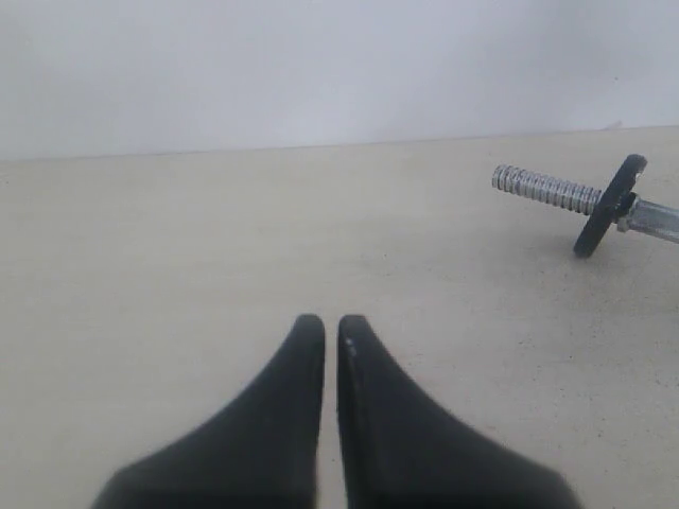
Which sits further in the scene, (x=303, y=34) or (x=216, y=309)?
(x=303, y=34)

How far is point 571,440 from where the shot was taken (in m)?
0.272

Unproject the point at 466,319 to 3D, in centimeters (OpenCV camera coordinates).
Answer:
(8.6, 6.0, 35.2)

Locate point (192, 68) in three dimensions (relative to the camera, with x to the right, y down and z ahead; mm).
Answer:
(-158, -177, 572)

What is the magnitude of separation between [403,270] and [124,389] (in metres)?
0.207

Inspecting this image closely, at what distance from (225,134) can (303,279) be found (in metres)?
0.283

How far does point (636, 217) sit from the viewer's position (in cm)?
34.2

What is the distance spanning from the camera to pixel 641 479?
0.251 metres

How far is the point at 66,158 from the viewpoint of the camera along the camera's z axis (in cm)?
61.8

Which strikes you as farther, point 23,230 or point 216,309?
point 23,230

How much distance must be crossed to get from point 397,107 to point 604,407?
39.2 centimetres

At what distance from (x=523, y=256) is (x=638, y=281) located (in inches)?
3.07

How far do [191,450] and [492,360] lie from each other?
282 millimetres

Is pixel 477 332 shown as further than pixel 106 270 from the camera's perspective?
No

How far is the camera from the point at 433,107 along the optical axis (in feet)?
1.932

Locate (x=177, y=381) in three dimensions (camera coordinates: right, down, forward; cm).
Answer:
(-9.7, 9.2, 31.9)

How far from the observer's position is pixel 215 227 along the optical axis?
469mm

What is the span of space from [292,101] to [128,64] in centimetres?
18.0

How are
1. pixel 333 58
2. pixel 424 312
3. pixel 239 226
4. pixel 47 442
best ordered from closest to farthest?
1. pixel 47 442
2. pixel 424 312
3. pixel 239 226
4. pixel 333 58

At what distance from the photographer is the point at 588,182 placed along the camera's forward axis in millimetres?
500

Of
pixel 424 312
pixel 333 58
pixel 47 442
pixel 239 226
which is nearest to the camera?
pixel 47 442

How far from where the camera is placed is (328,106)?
1.940 ft

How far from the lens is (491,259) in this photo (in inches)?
16.00
